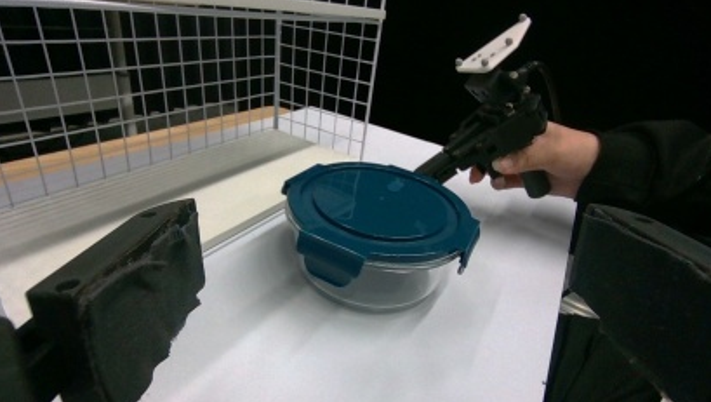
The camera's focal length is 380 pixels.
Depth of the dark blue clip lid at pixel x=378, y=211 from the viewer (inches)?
11.4 inches.
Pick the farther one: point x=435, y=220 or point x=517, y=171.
Point x=517, y=171.
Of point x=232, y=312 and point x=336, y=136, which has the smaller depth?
Point x=232, y=312.
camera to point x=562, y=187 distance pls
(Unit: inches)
15.4 inches.
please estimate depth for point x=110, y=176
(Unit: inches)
15.1 inches.
